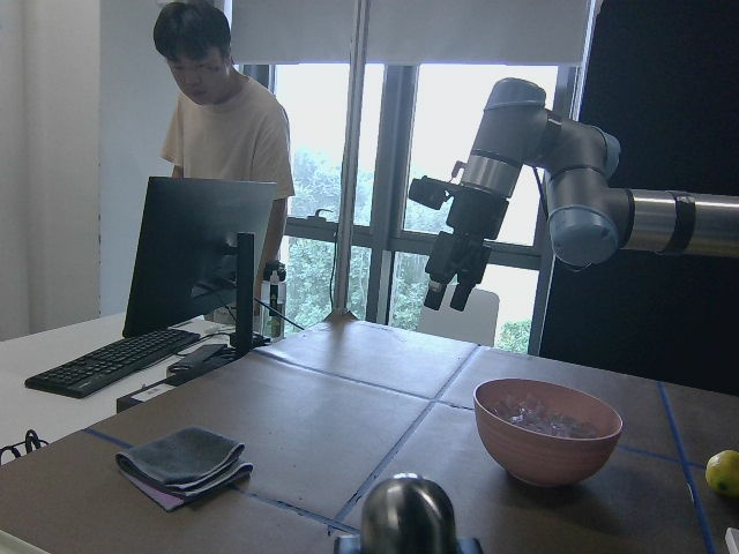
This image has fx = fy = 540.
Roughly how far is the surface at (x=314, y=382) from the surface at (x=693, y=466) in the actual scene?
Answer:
63.1 centimeters
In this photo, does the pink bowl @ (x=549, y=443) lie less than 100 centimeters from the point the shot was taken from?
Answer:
yep
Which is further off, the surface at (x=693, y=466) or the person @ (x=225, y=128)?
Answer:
the person @ (x=225, y=128)
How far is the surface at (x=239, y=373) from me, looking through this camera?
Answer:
101.7 centimeters
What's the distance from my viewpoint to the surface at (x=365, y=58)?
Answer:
133.3 centimeters
